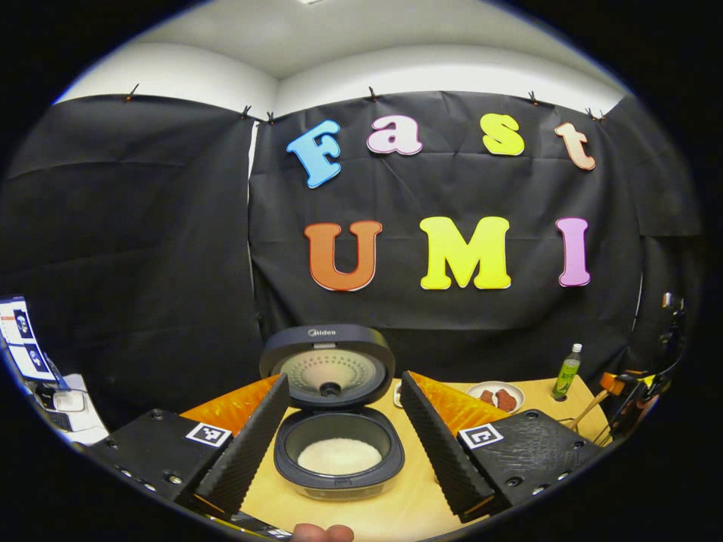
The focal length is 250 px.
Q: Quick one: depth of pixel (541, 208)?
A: Approx. 0.66 metres
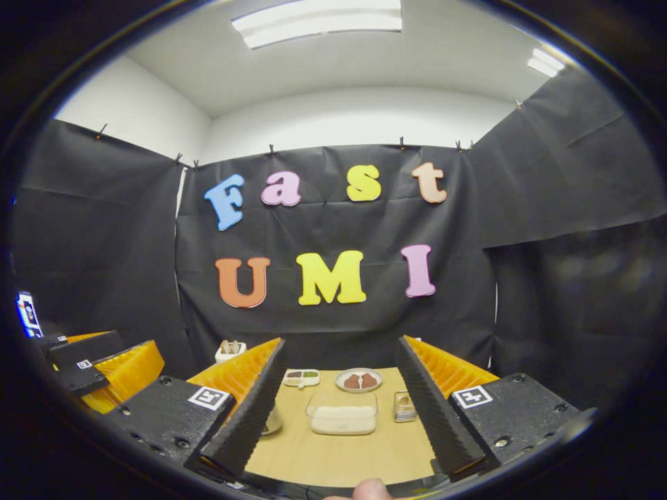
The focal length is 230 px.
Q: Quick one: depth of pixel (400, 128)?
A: Approx. 1.68 metres
